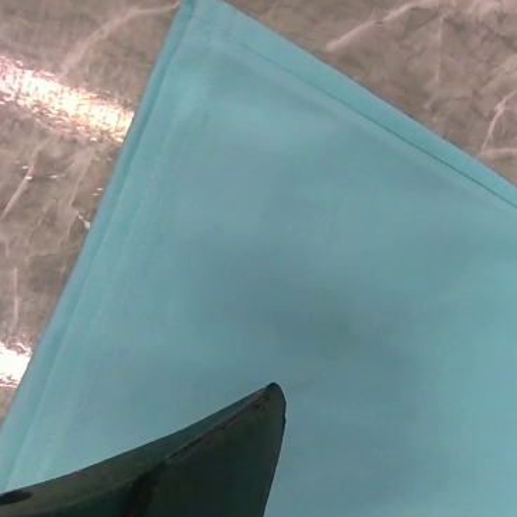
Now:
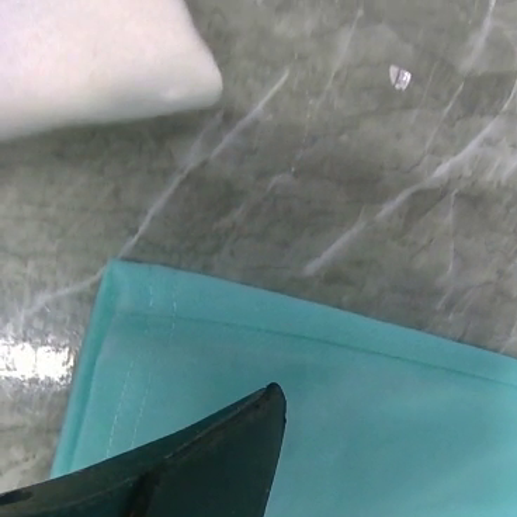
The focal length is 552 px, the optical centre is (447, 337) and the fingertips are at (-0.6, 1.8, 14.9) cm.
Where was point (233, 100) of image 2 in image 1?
out of view
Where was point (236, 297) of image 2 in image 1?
[280, 49]
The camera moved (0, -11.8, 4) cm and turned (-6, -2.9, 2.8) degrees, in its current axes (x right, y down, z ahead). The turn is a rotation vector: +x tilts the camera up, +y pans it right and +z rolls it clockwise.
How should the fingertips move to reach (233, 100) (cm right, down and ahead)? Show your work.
Match in image 1: out of view, so can't triangulate
Depth ≈ 15.0 cm
Right of the camera = (x − centre x) × depth / focal length = (233 − 447) × 15.0 / 552 = -5.8 cm
Down from the camera = (y − centre y) × depth / focal length = (100 − 337) × 15.0 / 552 = -6.4 cm
Offset = (right, down, depth) − fingertips = (-5.8, -6.4, 15.0) − (-0.6, 1.8, 14.9) = (-5.2, -8.2, 0.1) cm
Between the fingers? no
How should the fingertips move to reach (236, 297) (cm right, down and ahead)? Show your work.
Match in image 1: (280, 49)
Lens distortion: small
Without the rotation = (280, 49) rotated by (6, 2.9, -2.8) degrees = (285, -15)
Parallax in y = -15 − 297 = -312 px
Pixels from centre = -15 − 337 = -352 px
Depth = (focal length × move down − pixels from centre × move ahead) / parallax = (552 × (-11.8) − (-352) × 4) / (-312) = (-6513.6 − (-1408)) / (-312) = -5105.6 / (-312) = 16.4 cm
Right of the camera = (x − centre x) × depth / focal length = (236 − 447) × 16.4 / 552 = -6.3 cm
Down from the camera = (y − centre y) × depth / focal length = (297 − 337) × 16.4 / 552 = -1.2 cm
Offset = (right, down, depth) − fingertips = (-6.3, -1.2, 16.4) − (-0.6, 1.8, 14.9) = (-5.7, -3.0, 1.5) cm
Between the fingers? no
